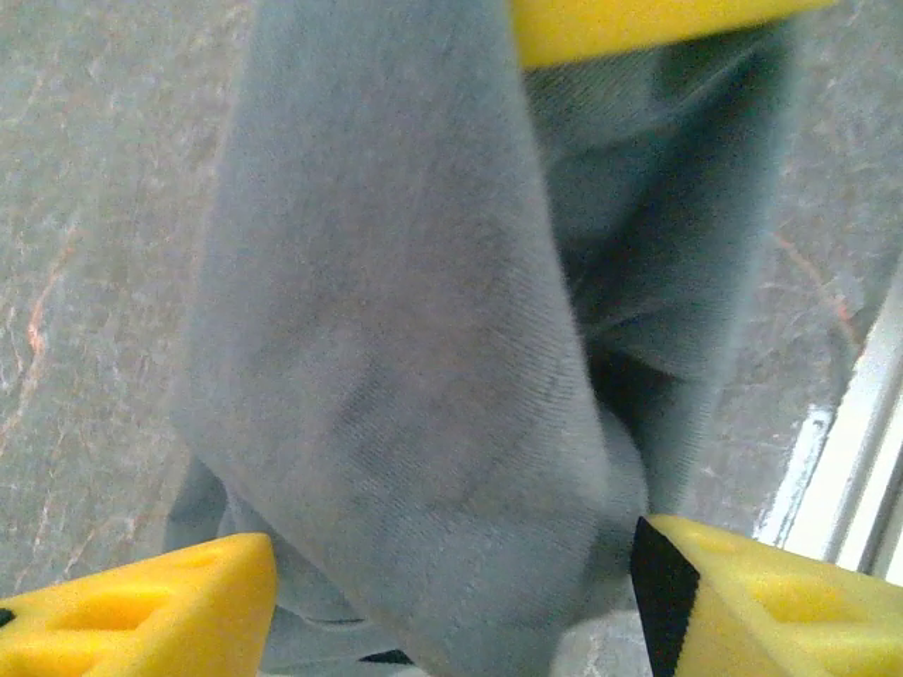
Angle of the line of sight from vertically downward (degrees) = 21
